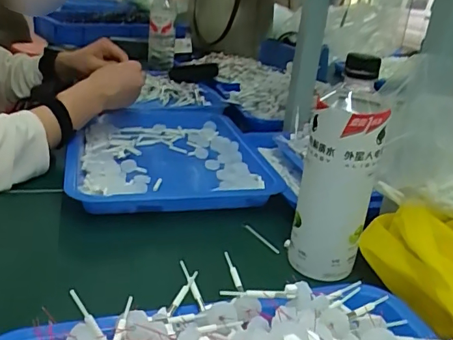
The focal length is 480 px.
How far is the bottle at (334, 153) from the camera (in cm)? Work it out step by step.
Opposite edges: (365, 53), (312, 279)
Real size ≈ 21.9 cm
Size in pixels = √((365 - 312)² + (279 - 53)²) = 232 px
Depth = focal length × real size / size in pixels = 480 × 21.9 / 232 = 45.3 cm
